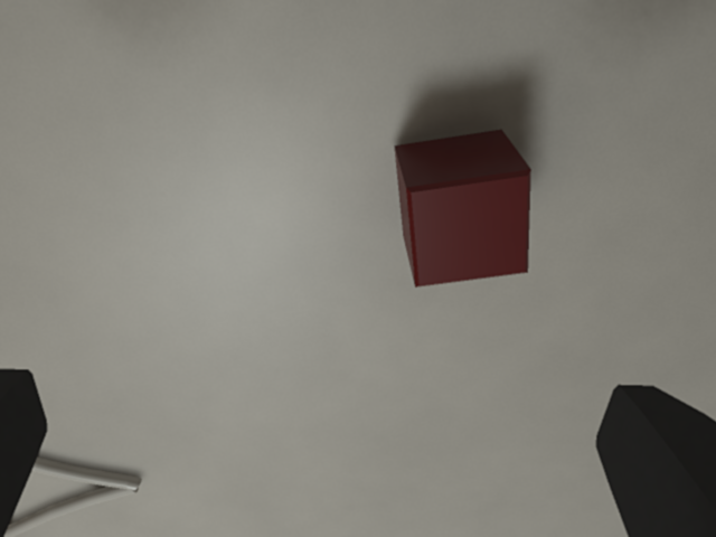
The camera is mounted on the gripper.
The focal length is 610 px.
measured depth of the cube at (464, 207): 14.7 centimetres
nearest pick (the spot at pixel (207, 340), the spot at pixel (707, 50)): the spot at pixel (707, 50)
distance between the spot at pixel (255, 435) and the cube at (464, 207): 12.9 centimetres
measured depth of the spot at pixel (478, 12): 15.1 centimetres
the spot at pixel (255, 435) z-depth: 22.7 centimetres
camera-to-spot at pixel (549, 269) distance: 19.3 centimetres
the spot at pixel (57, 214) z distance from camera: 17.3 centimetres
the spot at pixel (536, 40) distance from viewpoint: 15.6 centimetres
